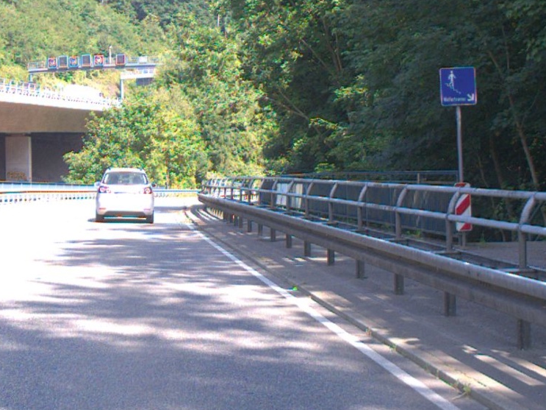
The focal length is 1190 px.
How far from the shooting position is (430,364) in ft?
31.0

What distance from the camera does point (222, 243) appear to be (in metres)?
24.2

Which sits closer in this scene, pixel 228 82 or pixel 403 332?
pixel 403 332

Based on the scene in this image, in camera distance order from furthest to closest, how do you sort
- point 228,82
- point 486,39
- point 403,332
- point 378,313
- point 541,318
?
1. point 228,82
2. point 486,39
3. point 378,313
4. point 403,332
5. point 541,318

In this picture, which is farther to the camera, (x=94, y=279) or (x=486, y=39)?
(x=486, y=39)

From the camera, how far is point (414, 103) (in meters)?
26.1

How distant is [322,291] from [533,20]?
1025cm

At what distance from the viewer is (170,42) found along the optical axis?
1791 inches

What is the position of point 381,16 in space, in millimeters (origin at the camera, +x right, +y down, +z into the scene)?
(2322, -3869, 25905)

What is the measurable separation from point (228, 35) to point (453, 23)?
2165 cm

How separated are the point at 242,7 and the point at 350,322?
35942 millimetres

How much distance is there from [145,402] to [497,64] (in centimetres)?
1848

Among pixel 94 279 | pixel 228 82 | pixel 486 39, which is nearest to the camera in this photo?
pixel 94 279

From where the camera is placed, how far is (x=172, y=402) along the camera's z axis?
308 inches

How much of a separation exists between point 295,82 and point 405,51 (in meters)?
19.4

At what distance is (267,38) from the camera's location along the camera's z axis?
43962 mm

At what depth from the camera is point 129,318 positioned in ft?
39.0

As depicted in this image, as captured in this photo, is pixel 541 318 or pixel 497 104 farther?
pixel 497 104

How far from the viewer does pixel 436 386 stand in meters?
8.64

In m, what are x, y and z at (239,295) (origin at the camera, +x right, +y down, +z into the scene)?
(-0.40, 1.03, 14.29)

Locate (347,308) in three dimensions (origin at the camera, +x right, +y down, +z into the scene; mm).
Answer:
(759, 1016, 12489)

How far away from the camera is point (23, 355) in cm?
953

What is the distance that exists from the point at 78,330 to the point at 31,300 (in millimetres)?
2471
